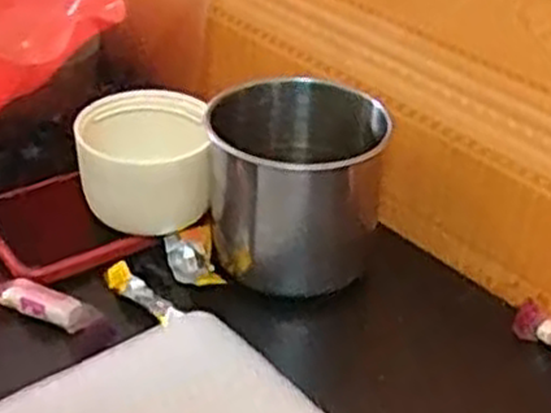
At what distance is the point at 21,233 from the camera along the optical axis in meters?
0.450

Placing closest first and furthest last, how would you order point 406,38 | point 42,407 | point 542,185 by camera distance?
point 42,407
point 542,185
point 406,38

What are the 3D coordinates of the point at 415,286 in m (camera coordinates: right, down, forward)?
(0.067, 0.038, 0.419)

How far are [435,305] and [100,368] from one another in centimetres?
15.9

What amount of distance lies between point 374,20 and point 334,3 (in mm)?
26

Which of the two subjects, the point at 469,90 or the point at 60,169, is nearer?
the point at 469,90

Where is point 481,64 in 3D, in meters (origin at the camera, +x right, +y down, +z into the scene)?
(0.093, -0.064, 0.394)

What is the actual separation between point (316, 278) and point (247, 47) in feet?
0.534

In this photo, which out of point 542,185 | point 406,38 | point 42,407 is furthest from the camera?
point 406,38

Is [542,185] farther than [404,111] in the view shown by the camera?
No

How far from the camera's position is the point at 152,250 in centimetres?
43.2

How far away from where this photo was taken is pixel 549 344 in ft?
1.271

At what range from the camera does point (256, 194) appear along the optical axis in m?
0.391

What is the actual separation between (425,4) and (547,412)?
19.7 centimetres

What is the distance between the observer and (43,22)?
55.6 centimetres

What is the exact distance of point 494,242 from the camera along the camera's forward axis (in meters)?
0.427

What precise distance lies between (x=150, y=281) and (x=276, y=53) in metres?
0.157

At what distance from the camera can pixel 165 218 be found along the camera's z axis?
42.7cm

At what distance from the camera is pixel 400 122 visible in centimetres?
44.1

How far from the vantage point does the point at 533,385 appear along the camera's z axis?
0.406 m

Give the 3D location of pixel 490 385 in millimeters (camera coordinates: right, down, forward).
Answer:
(101, 84, 412)

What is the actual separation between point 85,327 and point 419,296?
154mm
